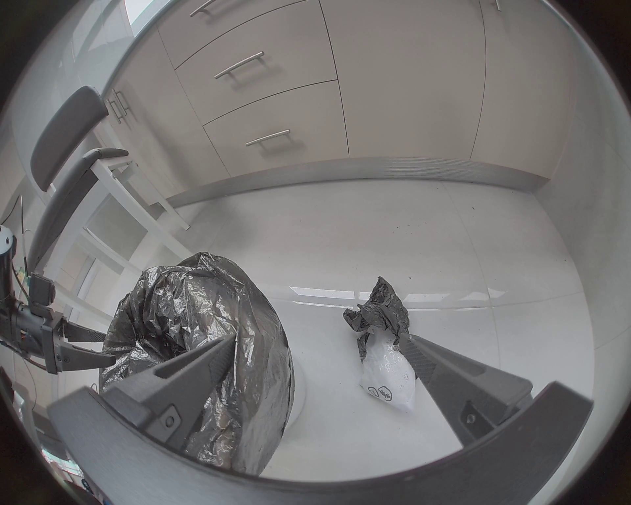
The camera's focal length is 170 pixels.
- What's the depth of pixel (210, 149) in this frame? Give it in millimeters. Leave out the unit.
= 499
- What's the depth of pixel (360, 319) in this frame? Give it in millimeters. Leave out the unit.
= 242
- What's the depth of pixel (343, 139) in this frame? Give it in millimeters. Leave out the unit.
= 429
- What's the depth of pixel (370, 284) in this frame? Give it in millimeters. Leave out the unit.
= 352
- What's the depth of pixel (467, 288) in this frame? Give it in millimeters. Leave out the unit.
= 288
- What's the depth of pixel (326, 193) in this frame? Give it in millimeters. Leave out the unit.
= 575
